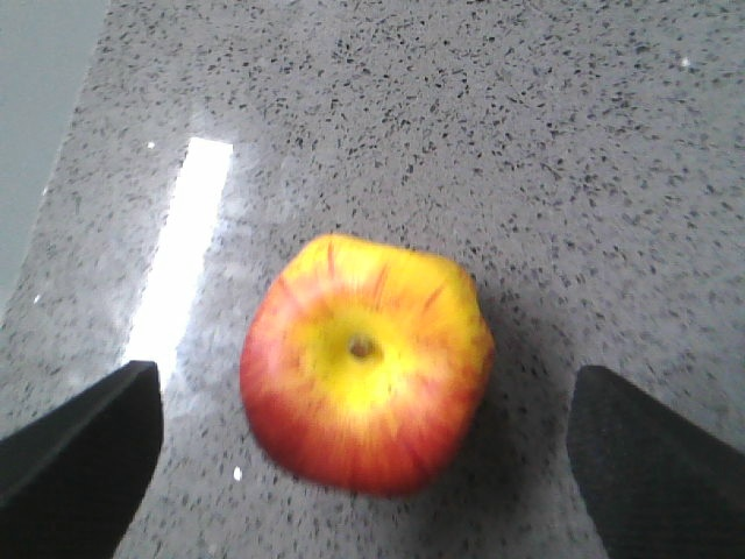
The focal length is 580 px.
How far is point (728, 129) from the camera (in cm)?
21.5
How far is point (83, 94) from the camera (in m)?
0.245
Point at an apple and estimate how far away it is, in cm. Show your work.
Position in the image: (368, 355)
Edges: (335, 486), (394, 247)
Apparent size = √((394 - 335)² + (486 - 247)²) = 246 px
Physical size ≈ 6.3 cm
Depth = focal length × physical size / apparent size = 580 × 6.3 / 246 = 14.9 cm
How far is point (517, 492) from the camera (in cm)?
19.5
